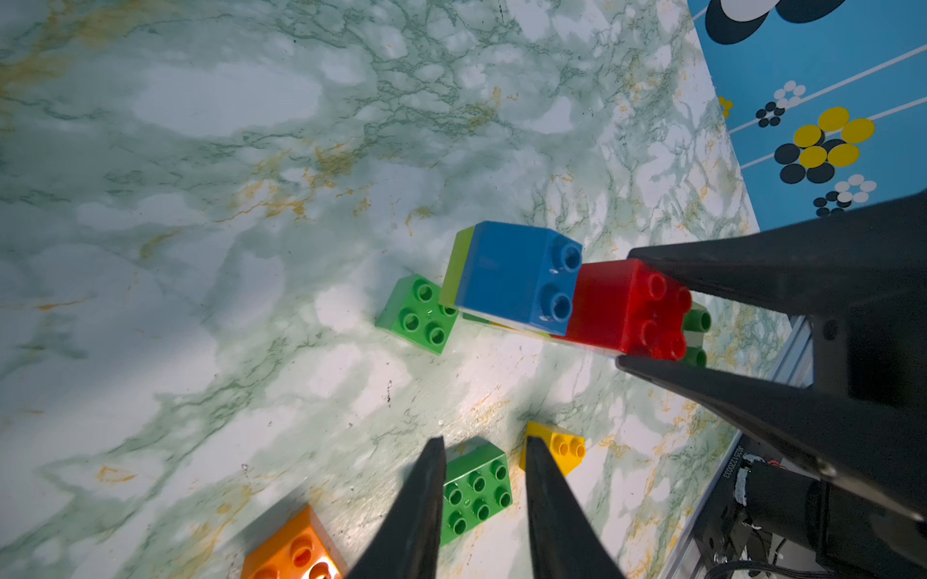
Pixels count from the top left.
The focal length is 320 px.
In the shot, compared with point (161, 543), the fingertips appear higher.
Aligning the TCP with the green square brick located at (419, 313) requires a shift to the left.
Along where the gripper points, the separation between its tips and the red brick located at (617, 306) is 0.04 m.
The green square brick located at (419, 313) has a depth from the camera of 0.17 m.
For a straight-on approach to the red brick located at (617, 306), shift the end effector 0.05 m to the right and 0.02 m up.
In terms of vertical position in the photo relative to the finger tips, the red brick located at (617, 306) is further up.
